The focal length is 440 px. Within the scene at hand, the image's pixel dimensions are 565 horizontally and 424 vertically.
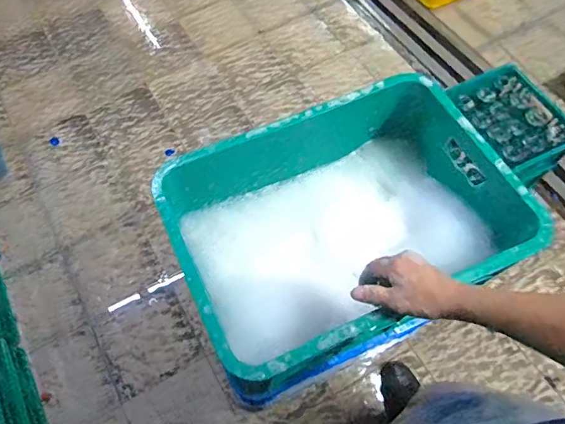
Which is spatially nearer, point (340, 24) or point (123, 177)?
point (123, 177)

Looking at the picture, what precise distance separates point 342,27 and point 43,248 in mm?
1684

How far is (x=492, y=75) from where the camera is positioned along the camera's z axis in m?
1.50

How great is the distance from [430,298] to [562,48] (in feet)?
6.81

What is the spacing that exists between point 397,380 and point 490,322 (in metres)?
0.96

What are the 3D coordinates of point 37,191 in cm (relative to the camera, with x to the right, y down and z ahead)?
(-99.5, -8.2, 171.1)

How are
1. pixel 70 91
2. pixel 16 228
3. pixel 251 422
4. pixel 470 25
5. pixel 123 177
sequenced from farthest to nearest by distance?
pixel 470 25, pixel 70 91, pixel 123 177, pixel 16 228, pixel 251 422

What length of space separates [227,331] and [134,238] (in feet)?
3.24

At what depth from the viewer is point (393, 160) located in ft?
2.99

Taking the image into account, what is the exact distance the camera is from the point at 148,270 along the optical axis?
5.065ft

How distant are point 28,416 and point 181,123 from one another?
1207mm

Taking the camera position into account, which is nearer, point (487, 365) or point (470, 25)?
point (487, 365)

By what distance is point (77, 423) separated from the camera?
1.27 meters

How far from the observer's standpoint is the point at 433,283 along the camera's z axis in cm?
57.1

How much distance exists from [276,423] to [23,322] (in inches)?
35.30

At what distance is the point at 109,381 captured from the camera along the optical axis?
136.7cm

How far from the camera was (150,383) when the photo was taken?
4.527ft

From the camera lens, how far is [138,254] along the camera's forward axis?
156.3 cm

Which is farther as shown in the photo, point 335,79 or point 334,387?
point 335,79

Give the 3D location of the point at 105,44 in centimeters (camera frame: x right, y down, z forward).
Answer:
(-86.6, -82.1, 209.3)

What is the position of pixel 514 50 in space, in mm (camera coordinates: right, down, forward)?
(1043, -732, 2134)

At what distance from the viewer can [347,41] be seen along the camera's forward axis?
85.01 inches

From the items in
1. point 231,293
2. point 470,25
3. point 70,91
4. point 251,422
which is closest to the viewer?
point 231,293
